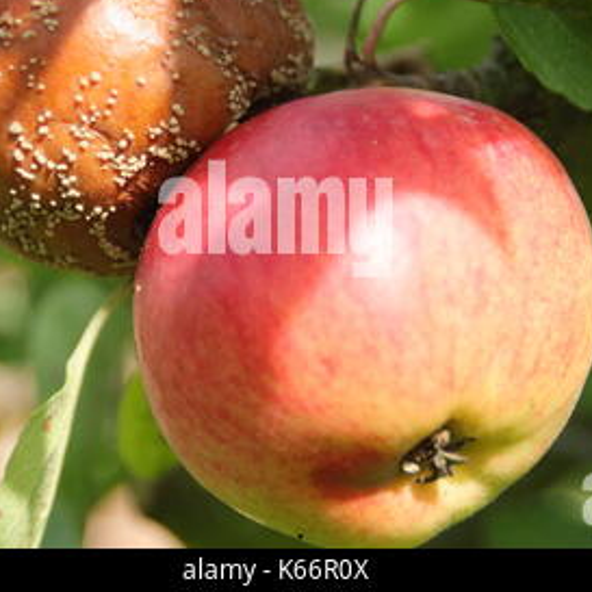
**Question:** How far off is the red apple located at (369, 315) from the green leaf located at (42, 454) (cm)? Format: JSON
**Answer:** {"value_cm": 6.5}

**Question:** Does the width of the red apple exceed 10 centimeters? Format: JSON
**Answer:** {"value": false}

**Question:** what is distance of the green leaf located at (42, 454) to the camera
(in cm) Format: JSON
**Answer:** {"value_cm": 32.1}

